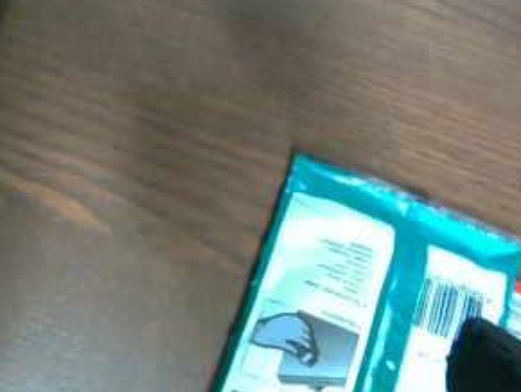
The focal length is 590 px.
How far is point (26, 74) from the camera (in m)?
0.33
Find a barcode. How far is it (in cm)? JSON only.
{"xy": [448, 301], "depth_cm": 30.7}
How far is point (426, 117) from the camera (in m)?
0.35
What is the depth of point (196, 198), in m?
0.32
